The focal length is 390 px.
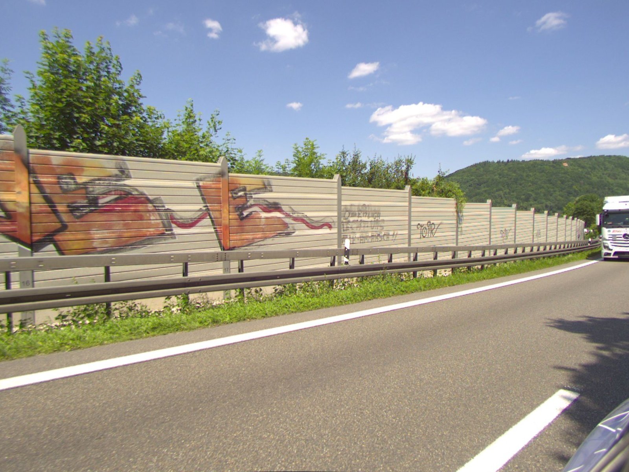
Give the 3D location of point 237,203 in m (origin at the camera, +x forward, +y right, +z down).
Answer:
(9.51, -1.89, -0.77)

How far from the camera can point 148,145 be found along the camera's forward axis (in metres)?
10.8

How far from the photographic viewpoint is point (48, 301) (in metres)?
5.51

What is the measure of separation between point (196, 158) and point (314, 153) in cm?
583

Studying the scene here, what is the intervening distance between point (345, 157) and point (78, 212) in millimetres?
11080

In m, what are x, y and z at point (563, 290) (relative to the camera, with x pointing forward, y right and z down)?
(10.97, 6.78, 1.42)

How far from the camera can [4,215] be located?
637 cm

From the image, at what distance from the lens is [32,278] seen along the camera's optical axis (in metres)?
6.65

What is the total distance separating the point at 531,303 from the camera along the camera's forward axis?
8.96 metres

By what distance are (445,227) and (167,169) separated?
12308 millimetres

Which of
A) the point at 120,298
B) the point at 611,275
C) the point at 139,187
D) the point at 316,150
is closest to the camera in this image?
the point at 120,298

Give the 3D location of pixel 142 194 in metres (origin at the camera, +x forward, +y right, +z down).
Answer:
(7.91, -3.57, -0.82)

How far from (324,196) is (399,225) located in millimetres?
4037

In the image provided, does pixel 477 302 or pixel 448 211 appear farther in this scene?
pixel 448 211

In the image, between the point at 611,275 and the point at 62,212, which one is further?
the point at 611,275

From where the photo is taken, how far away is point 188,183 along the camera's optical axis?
8.59 meters

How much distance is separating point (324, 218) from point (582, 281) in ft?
29.2

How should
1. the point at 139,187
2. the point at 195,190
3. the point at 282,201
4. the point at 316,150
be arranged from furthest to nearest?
the point at 316,150 → the point at 282,201 → the point at 195,190 → the point at 139,187

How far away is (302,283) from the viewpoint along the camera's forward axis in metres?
9.16

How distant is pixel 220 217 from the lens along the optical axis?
918 cm

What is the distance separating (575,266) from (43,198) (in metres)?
22.0

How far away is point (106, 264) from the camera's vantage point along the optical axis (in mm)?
6215
